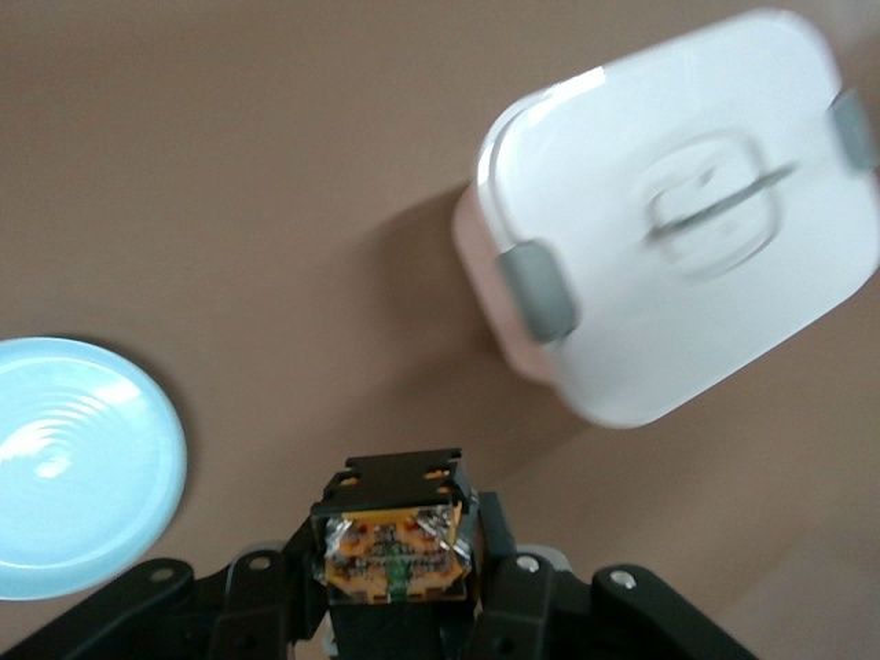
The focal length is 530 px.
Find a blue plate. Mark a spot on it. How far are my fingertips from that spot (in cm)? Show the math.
Where the fingertips would meet: pixel (410, 537), depth ≈ 16.4 cm
Blue plate: pixel (92, 447), depth ≈ 39.4 cm
Forward = object depth - fingertip depth = 39.4 - 16.4 = 23.0 cm
Right of the fingertips ≈ -25.2 cm
Down from the fingertips ≈ 2.1 cm
Distance = √(forward² + right² + down²) = √(23.0² + (-25.2)² + 2.1²) = 34.2 cm
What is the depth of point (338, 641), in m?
0.112
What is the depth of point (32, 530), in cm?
38.3
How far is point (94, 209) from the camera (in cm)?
40.4
